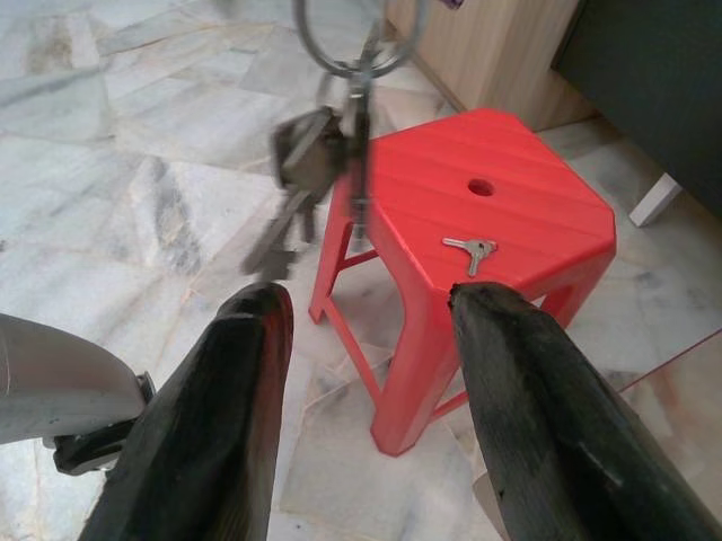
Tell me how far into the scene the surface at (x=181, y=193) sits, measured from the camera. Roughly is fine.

1.06 m

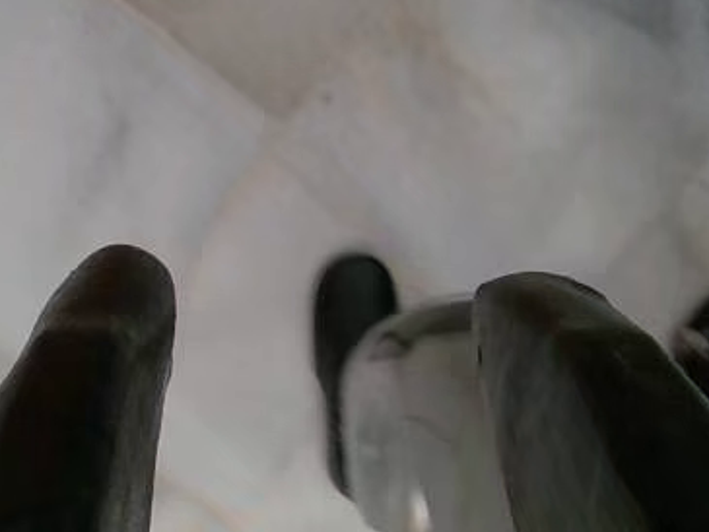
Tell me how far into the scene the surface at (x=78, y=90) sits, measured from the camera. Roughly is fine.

0.60 m

